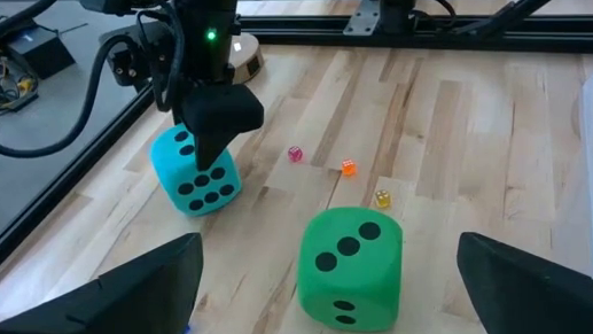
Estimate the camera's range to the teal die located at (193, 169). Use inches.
Approx. 15.2 in
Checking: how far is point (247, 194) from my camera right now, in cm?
Approx. 45.0 cm
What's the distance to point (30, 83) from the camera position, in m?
Approx. 2.797 m
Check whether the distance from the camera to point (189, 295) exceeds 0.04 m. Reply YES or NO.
YES
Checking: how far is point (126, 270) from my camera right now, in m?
Approx. 0.078 m
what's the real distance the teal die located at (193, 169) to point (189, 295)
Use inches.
Approx. 12.0 in
